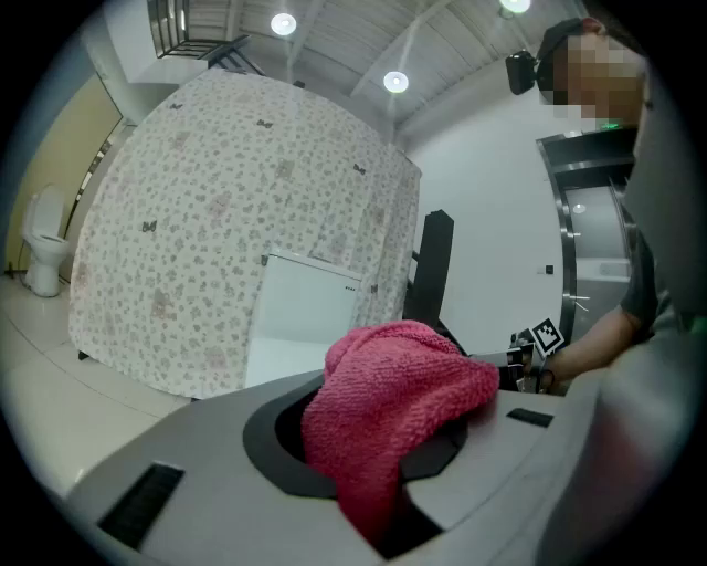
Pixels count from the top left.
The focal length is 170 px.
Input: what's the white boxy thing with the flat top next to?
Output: It's next to the large patterned fabric covering.
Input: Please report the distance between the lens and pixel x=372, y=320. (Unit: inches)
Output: 39.7
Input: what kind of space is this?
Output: indoor room with white walls and a tiled floor
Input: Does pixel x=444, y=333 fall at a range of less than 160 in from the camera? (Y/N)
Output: Y.
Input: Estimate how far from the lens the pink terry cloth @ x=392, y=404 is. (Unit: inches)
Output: 2.4
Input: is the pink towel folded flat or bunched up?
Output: bunched up
